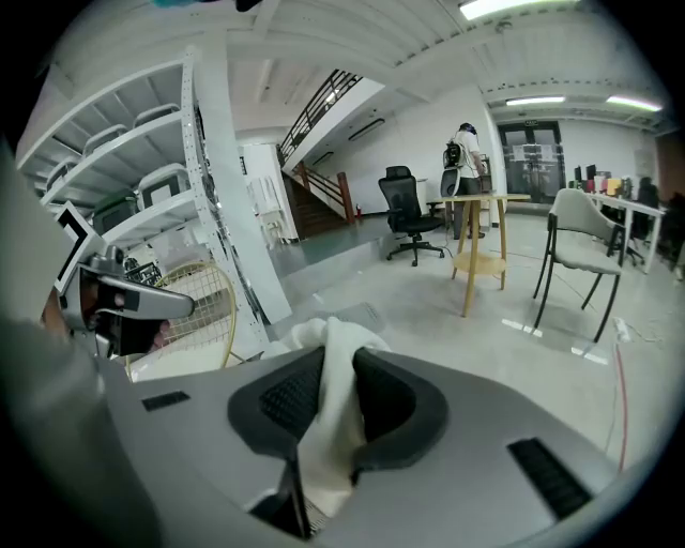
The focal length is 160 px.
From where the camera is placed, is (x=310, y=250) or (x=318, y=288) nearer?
(x=318, y=288)

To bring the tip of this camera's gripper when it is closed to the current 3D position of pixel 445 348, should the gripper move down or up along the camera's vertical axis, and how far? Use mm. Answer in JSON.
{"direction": "down", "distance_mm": 347}

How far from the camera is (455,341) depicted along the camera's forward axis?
759 millimetres

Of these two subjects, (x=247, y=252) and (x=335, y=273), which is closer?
(x=247, y=252)

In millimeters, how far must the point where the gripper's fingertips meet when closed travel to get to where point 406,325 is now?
1007

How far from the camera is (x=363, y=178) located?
4546mm

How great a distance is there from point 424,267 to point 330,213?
3.441 metres

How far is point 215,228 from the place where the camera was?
1.958ft

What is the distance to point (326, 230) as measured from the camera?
3.815m

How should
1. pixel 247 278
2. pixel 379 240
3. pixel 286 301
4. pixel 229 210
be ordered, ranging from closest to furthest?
pixel 229 210 → pixel 247 278 → pixel 286 301 → pixel 379 240

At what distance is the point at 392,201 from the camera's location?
1.890 metres

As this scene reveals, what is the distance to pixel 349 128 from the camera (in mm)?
3534

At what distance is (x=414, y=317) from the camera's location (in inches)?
40.41

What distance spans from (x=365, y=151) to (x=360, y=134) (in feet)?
2.167

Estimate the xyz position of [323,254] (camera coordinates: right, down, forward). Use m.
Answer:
(-0.216, -0.242, 1.921)

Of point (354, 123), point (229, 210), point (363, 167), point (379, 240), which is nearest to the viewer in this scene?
point (229, 210)

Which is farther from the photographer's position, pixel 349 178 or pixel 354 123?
pixel 349 178

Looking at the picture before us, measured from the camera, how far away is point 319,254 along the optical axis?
6.448 ft

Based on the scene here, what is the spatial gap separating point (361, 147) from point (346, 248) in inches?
160.91

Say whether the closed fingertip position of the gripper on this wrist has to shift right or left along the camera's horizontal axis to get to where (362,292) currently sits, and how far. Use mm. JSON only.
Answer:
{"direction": "right", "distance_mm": 197}

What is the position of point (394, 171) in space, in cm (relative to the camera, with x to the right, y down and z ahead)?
(66.7, -130.3, 180.6)

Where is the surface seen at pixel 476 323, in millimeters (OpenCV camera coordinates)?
(833, 305, 811)

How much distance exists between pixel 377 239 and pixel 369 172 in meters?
3.387

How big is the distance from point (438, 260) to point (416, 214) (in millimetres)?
678

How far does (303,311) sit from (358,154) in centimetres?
496.2

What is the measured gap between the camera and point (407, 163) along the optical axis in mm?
3318

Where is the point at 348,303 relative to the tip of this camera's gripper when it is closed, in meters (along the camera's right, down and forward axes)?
(0.063, 0.195, 1.266)
